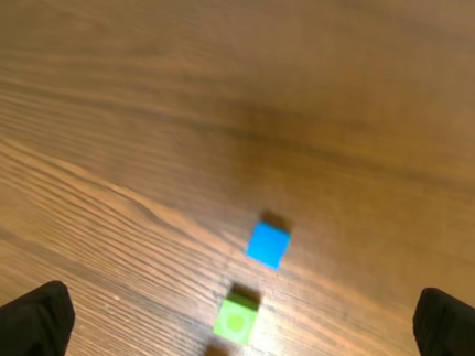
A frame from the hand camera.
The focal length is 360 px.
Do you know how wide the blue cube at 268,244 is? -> ~2.6 centimetres
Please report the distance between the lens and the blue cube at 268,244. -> ~26.2 centimetres
